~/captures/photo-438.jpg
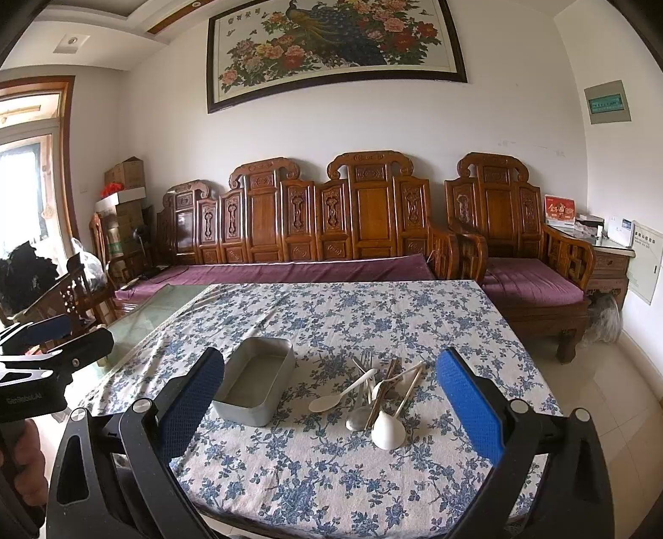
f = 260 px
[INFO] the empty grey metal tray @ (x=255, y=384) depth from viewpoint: 0.49 m.
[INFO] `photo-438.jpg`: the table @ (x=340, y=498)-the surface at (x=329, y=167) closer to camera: The table @ (x=340, y=498).
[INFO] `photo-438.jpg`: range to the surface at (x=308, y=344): 0.63 m.
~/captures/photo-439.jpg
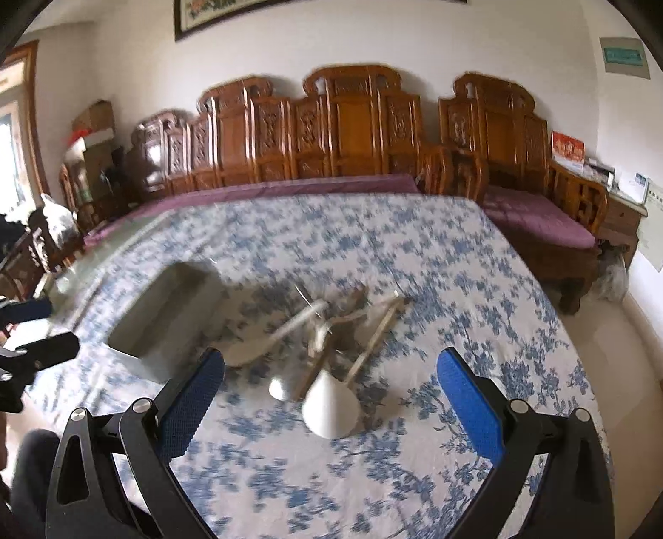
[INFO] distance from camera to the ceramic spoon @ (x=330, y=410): 0.22 m.
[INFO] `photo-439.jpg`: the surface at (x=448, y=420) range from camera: 0.21 m.
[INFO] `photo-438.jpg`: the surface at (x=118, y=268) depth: 1.48 m.
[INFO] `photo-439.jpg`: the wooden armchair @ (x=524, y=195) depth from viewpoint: 1.02 m.
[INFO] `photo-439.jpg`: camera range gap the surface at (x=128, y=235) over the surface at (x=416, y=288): 0.34 m.
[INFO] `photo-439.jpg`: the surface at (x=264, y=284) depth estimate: 0.43 m.
